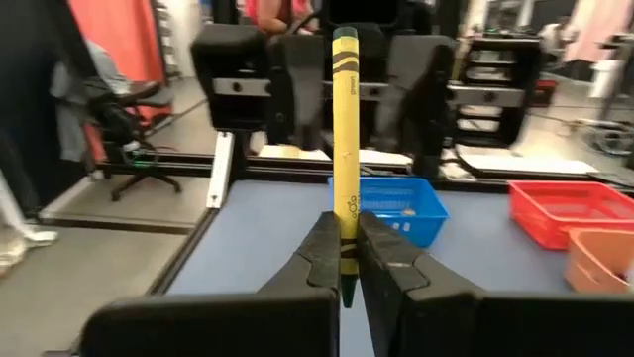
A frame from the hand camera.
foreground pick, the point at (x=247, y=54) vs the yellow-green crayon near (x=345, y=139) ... The yellow-green crayon near (x=345, y=139)
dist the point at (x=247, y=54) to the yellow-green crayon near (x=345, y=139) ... 12.0 cm
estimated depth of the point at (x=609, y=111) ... 343.0 cm
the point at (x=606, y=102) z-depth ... 344.8 cm
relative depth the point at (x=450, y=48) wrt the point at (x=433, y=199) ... -30.9 cm
